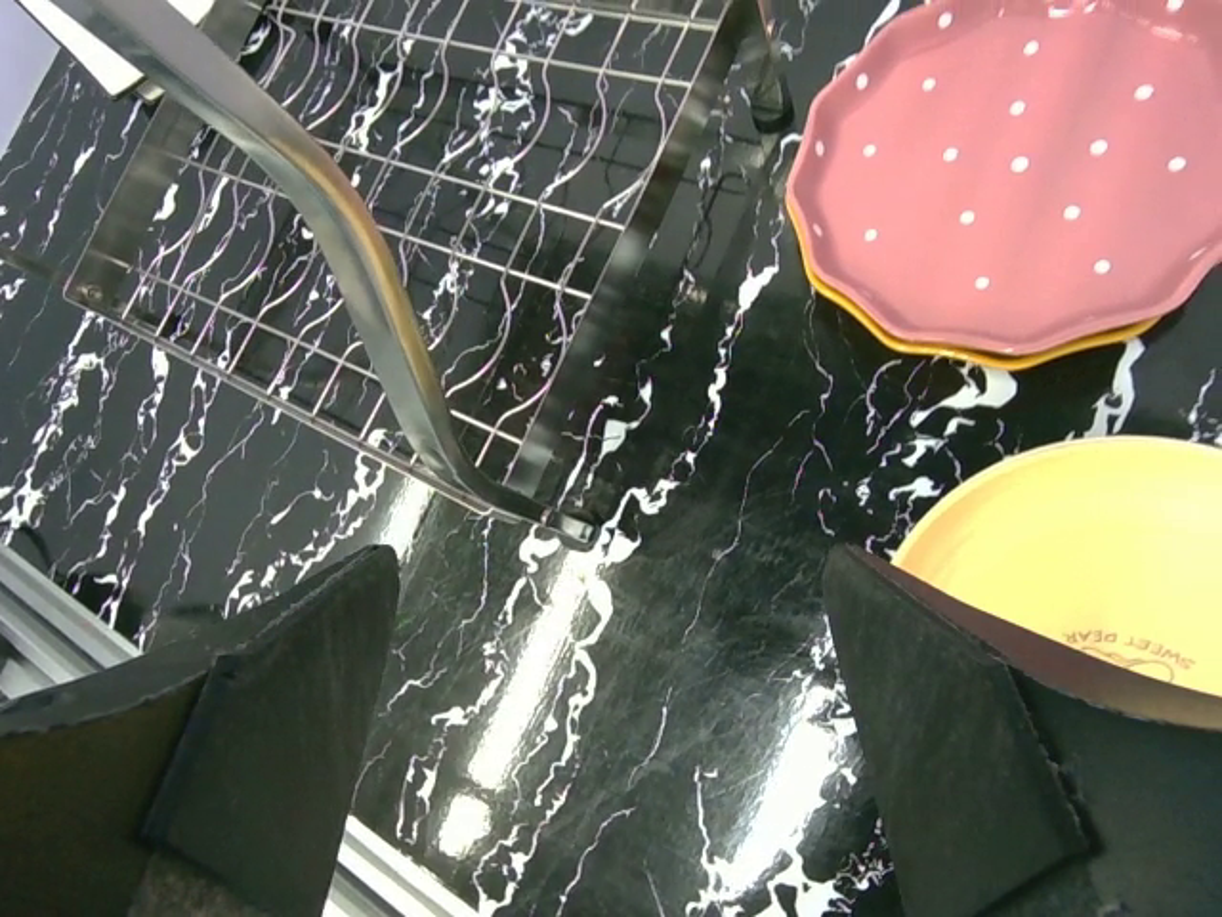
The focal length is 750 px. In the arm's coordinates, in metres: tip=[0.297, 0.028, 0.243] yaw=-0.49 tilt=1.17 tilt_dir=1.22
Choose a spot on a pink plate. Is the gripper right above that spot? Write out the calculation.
Pink plate: at (1007, 176)
Spot straight below the gripper: (766, 629)
Offset right in the image ≈ 0.127 m
Offset up in the image ≈ 0.199 m
Image right, in the arm's axes = (cos(yaw), sin(yaw)) = (cos(-0.49), sin(-0.49)) = (0.882, -0.471)
Image up, in the arm's axes = (-sin(yaw), cos(yaw)) = (0.471, 0.882)
Move = offset right · image right + offset up · image up = 0.127 · (0.882, -0.471) + 0.199 · (0.471, 0.882) = (0.206, 0.116) m
Target = tip + move = (0.297, 0.028) + (0.206, 0.116) = (0.503, 0.144) m
Length of the move = √(0.206² + 0.116²) = 0.236 m
Lined up (within 0.02 m)? 0.236 ≥ 0.02, so no
